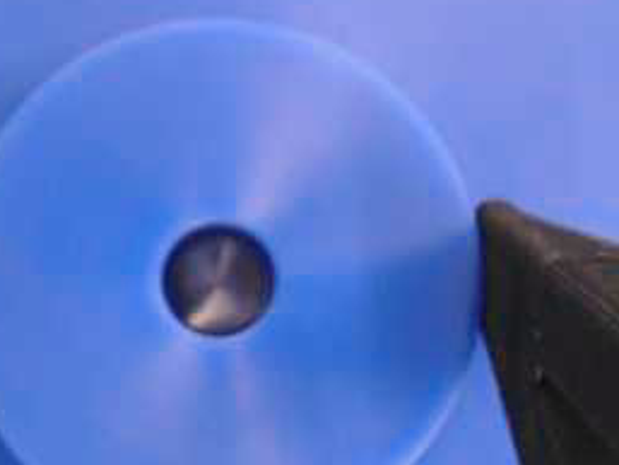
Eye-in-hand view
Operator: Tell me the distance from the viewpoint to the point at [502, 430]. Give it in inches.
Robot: ~6.8 in
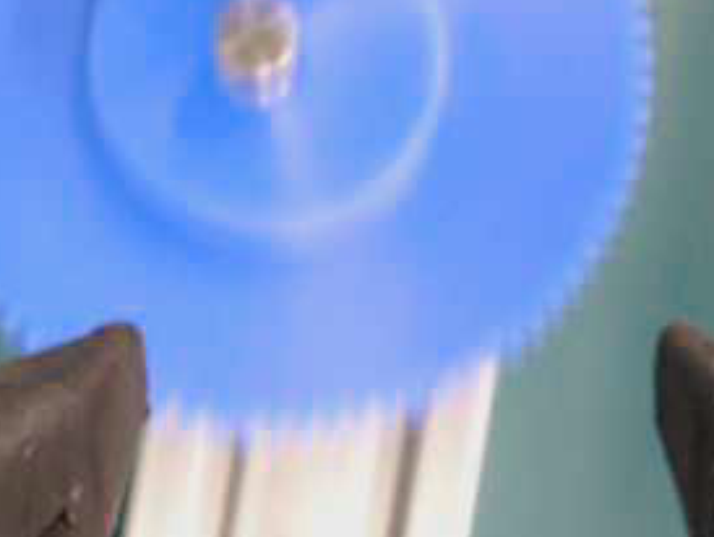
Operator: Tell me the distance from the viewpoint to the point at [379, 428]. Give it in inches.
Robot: ~12.0 in
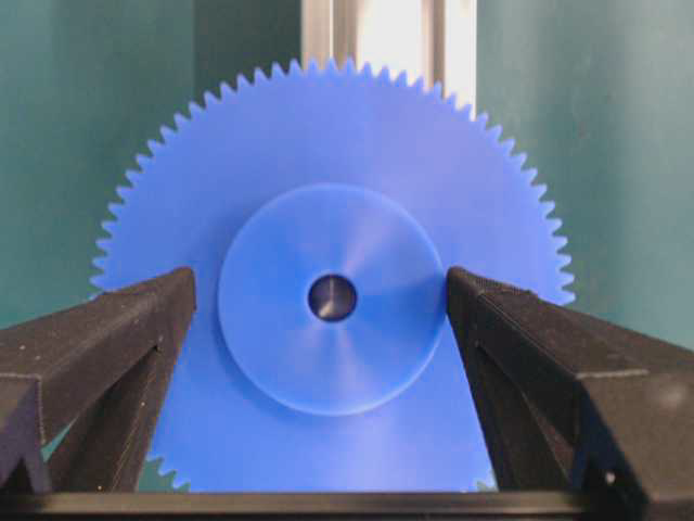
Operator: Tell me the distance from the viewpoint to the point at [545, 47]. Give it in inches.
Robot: ~9.9 in
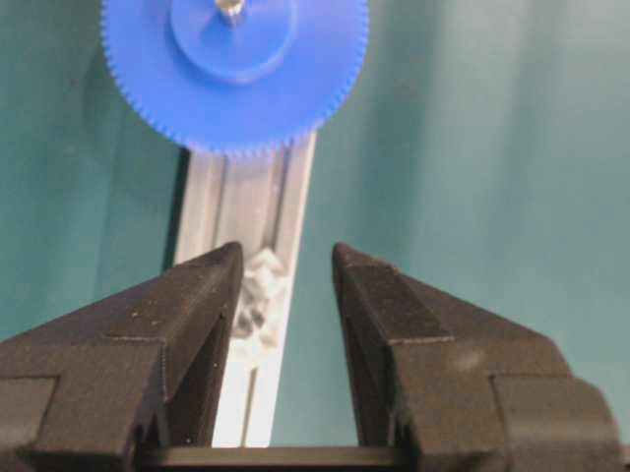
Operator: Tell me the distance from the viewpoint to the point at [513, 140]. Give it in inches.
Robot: ~13.9 in
